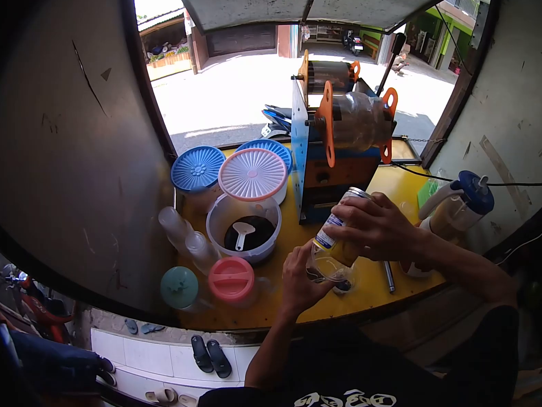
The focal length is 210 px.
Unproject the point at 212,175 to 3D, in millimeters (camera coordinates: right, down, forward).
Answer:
(-194, -93, 680)

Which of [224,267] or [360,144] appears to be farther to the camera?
[224,267]

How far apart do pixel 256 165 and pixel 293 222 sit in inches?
9.52

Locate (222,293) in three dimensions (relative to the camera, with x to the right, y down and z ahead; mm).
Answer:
(-128, 227, 496)

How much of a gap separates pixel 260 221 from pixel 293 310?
0.404 meters

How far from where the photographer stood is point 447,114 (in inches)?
25.78

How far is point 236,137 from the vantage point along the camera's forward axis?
3.104 metres

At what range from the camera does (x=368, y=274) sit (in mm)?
612

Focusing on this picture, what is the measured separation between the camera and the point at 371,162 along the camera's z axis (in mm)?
503

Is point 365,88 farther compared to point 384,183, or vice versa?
point 384,183

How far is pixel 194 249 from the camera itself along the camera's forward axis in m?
0.517

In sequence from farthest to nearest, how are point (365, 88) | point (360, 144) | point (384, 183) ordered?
1. point (384, 183)
2. point (365, 88)
3. point (360, 144)

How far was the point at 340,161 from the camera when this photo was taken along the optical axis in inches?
20.25

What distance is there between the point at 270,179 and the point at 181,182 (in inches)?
11.86

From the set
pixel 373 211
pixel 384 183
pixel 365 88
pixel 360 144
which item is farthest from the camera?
pixel 384 183

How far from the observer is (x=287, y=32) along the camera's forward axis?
4.395 metres

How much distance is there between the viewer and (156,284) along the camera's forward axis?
1.984ft

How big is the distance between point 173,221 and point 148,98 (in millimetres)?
383

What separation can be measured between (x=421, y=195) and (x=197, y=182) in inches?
35.51

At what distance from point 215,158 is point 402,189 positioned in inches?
33.45

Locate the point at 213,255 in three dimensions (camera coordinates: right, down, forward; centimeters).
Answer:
(-17.7, 15.5, 61.5)

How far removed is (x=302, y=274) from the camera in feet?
1.156

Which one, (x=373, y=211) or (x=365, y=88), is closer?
(x=373, y=211)
